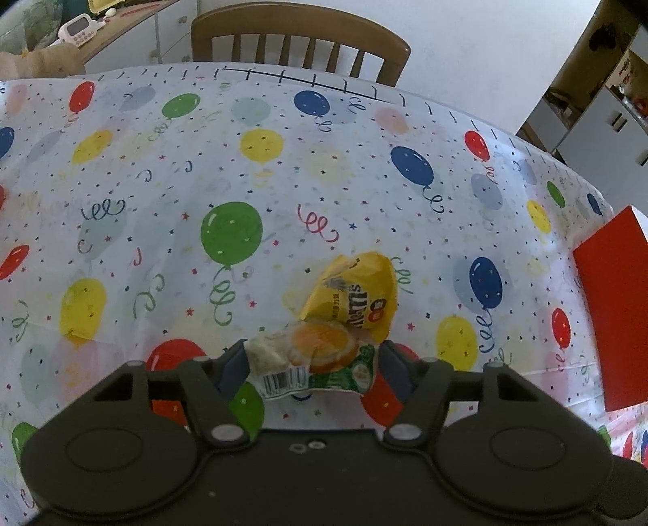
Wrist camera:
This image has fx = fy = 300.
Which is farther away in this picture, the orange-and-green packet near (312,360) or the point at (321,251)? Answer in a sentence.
In this photo, of the orange-and-green packet near (312,360) and the point at (321,251), the more distant one is the point at (321,251).
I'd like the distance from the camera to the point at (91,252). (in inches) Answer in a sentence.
In camera coordinates, the point at (91,252) has a depth of 6.6in.
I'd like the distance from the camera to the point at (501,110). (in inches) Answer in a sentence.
In this image, the depth of the point at (501,110) is roughly 35.6in.
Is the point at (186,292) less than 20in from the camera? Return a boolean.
true
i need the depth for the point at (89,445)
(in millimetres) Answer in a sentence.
The camera is separated from the point at (89,445) by 44mm.
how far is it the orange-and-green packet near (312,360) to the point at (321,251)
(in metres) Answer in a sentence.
The segment joining the orange-and-green packet near (312,360) and the point at (321,251) has a length of 0.090m.
